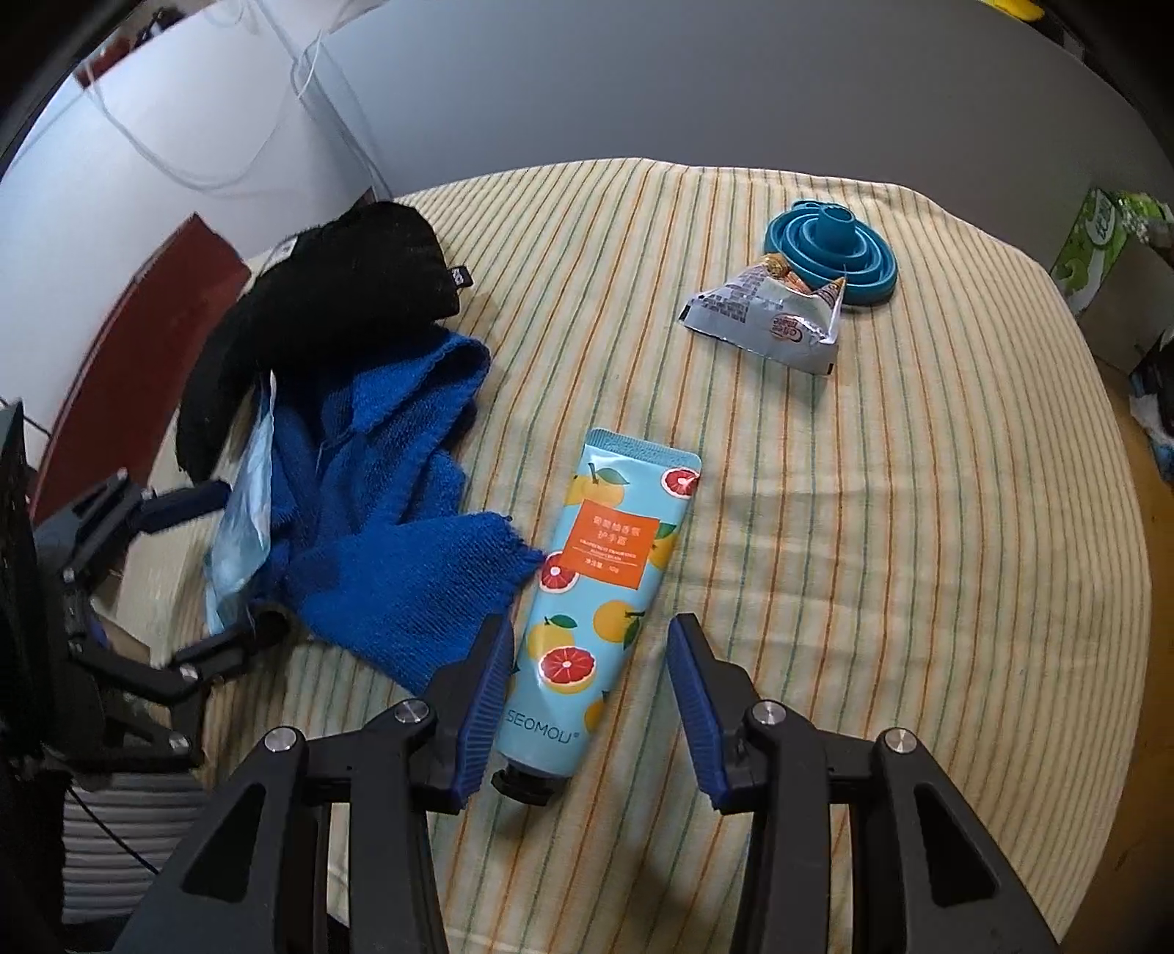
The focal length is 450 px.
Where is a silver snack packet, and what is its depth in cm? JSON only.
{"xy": [771, 323], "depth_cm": 13.6}
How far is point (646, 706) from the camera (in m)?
0.114
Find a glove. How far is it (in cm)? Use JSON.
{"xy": [344, 293], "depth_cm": 14.8}
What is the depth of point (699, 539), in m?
0.128
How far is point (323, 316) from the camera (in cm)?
14.3
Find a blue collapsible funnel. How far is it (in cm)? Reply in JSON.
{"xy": [829, 243], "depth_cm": 14.6}
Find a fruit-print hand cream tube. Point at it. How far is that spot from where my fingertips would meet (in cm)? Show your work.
Where the fingertips would meet: at (592, 631), depth ≈ 12.9 cm
Fruit-print hand cream tube: at (608, 587), depth ≈ 11.9 cm
Forward = object depth - fingertip depth = 11.9 - 12.9 = -1.0 cm
Right of the fingertips ≈ 0.4 cm
Down from the fingertips ≈ -1.5 cm
Distance = √(forward² + right² + down²) = √((-1.0)² + 0.4² + (-1.5)²) = 1.8 cm
